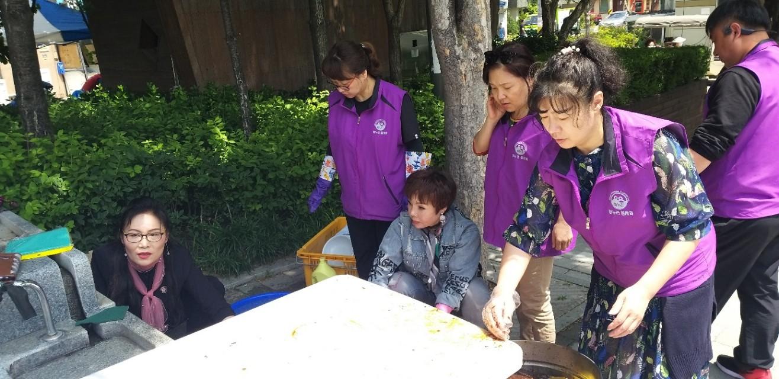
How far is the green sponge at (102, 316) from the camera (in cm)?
224.8
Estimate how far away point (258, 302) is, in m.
3.531
